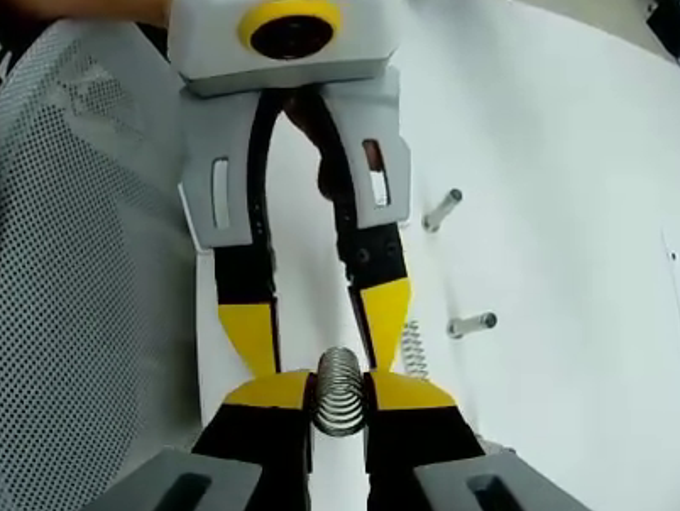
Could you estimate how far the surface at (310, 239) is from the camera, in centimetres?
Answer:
29.1 centimetres
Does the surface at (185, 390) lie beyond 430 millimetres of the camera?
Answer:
no
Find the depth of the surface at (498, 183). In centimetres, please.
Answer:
33.1 centimetres
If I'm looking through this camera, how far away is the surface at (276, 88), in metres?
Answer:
0.126 metres
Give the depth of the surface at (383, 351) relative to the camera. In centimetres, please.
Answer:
14.1 centimetres
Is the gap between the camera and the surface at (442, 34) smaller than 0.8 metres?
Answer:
yes
